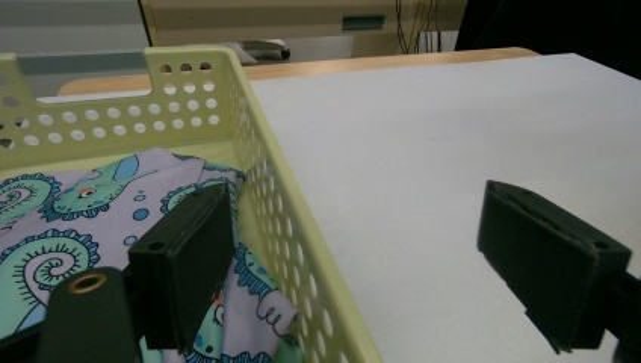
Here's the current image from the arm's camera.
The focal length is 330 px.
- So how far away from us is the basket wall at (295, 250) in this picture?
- Along the camera's viewing axis, the basket wall at (295, 250) is 14 centimetres out.
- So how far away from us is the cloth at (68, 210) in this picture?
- Along the camera's viewing axis, the cloth at (68, 210) is 18 centimetres out.
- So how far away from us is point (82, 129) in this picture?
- Along the camera's viewing axis, point (82, 129) is 26 centimetres out.
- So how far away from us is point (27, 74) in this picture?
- Along the camera's viewing axis, point (27, 74) is 23 centimetres out.
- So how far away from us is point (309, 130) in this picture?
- Along the camera's viewing axis, point (309, 130) is 33 centimetres out.
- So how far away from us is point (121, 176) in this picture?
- Along the camera's viewing axis, point (121, 176) is 23 centimetres out.
